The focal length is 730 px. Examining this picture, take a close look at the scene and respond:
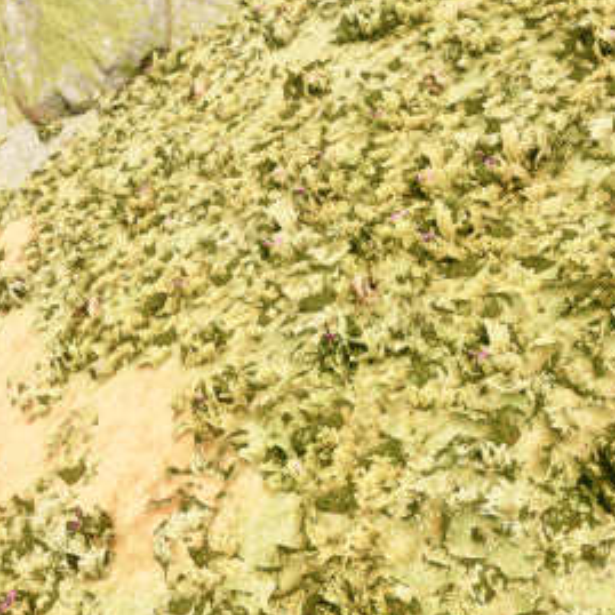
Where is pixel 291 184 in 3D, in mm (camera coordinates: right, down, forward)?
(-241, -1563, 9042)

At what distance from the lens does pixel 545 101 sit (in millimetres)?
7665

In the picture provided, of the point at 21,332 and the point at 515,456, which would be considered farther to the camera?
the point at 21,332

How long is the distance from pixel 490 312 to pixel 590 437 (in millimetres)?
1317

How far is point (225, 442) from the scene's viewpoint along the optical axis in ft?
20.6

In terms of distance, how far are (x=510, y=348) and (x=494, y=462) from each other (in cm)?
92

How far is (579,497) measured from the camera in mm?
4750

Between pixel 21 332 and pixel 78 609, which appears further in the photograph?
pixel 21 332

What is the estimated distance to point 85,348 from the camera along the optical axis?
859 cm

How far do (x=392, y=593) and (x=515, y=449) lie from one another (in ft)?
3.88

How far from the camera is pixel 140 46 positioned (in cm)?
1266

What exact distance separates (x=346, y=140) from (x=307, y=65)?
2.06m

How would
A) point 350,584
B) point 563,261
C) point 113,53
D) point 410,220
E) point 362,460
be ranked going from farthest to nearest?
point 113,53 > point 410,220 > point 563,261 > point 362,460 > point 350,584

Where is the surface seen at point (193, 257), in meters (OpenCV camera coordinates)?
(-1.47, -0.66, 9.08)

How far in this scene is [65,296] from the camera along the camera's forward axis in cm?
983

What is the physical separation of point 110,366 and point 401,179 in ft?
12.6

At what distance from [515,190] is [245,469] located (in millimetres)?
3472

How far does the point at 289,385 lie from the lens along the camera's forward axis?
21.5ft

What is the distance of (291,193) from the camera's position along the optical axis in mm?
8548

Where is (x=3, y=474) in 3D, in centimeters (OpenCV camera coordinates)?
(-336, 181, 784)

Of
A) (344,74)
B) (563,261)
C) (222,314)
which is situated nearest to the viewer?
(563,261)

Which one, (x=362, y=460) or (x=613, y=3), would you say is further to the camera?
(x=613, y=3)

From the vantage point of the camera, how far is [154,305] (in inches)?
337
